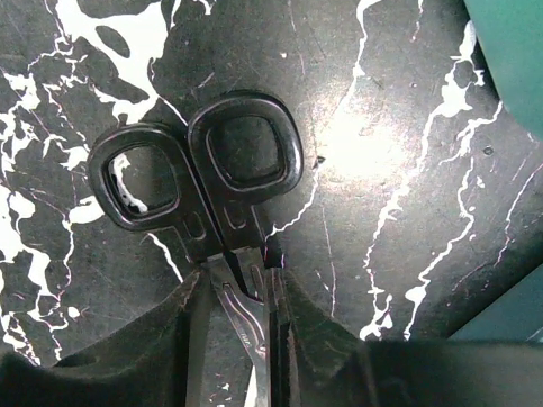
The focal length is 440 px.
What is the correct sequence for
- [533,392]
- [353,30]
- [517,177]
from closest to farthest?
[533,392], [353,30], [517,177]

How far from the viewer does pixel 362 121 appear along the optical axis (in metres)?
0.128

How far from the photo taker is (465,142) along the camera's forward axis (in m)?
0.133

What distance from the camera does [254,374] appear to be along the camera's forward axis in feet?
0.565

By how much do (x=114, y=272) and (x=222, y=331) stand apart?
4.4 centimetres

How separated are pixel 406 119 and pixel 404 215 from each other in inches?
1.24

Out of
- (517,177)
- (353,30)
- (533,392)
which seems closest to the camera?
(533,392)

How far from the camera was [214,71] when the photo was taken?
120 millimetres

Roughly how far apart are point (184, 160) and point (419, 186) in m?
0.072

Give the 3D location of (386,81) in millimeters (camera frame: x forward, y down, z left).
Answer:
(123, -33, -31)

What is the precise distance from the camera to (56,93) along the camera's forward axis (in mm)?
120

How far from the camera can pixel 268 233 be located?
0.143m

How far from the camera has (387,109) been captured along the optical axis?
0.416 ft

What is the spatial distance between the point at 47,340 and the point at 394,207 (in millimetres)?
133

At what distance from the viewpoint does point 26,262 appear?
0.143 metres

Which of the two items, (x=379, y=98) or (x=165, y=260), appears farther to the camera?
(x=165, y=260)

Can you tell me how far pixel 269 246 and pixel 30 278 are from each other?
0.268ft

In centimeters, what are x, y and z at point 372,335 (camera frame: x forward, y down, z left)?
(16.5, 5.0, -3.8)

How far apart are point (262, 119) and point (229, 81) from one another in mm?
14

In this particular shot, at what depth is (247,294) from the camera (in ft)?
0.494

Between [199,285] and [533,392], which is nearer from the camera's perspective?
[533,392]

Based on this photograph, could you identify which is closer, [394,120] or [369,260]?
[394,120]

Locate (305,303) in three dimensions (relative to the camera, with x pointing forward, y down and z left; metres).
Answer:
(0.105, 0.024, -0.008)
